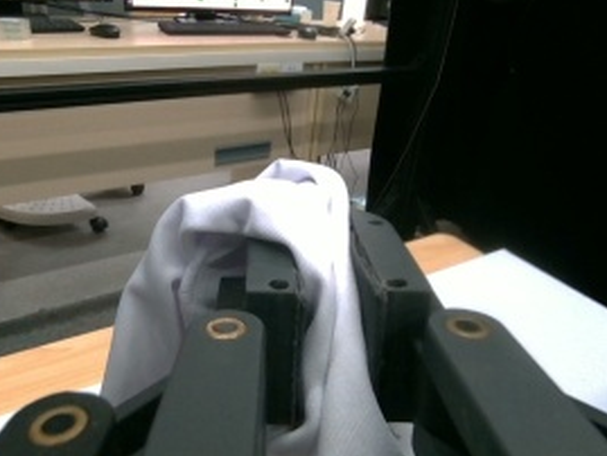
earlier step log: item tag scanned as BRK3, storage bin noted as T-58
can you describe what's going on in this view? a dark two-fingered gripper is pinching a piece of pale fabric above a light wood table. behind it there's an office-style desk with a keyboard, a mouse and the bottom of a screen, plus some hanging cables and part of a wheeled chair base.
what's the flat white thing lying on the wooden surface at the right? it looks like a flat white sheet or board, maybe paper.
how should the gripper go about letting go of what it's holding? lower it close to the table first, then open the jaws slowly so it doesn't snag.
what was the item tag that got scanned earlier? it was BRK3
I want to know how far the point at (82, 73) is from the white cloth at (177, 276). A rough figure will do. About 1.3 m.
